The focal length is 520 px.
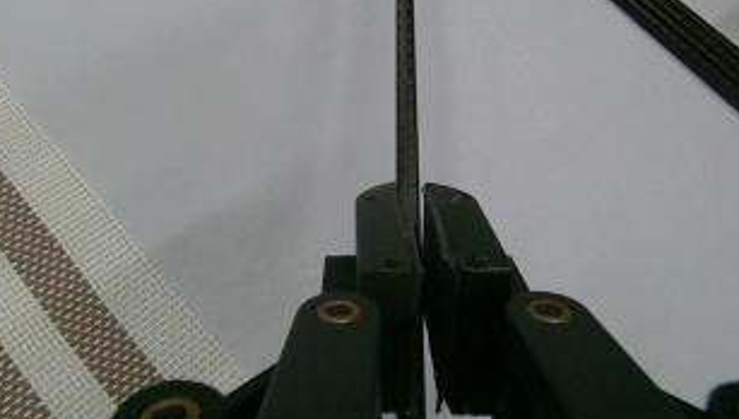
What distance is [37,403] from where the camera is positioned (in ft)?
0.386

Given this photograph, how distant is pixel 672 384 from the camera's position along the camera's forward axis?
0.479 feet

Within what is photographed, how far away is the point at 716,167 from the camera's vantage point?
0.177 m

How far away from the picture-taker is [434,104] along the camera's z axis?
6.54 inches

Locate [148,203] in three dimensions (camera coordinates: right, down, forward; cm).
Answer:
(-6.0, -0.2, 13.9)

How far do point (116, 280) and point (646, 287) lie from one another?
148mm

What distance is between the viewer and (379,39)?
6.78 inches

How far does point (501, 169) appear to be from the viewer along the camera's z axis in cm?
16.2

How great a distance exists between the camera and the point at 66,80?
0.485 feet

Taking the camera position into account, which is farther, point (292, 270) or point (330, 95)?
point (330, 95)

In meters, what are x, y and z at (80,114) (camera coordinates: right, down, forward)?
(-0.082, -0.027, 0.145)

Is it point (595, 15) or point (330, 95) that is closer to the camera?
point (330, 95)

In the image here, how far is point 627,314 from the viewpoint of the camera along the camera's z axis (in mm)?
151

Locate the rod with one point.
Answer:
(405, 56)

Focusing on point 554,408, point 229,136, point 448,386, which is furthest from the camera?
point 229,136

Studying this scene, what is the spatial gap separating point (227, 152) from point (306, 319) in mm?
90

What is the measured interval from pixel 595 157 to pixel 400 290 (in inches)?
4.65

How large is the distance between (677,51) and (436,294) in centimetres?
16.4
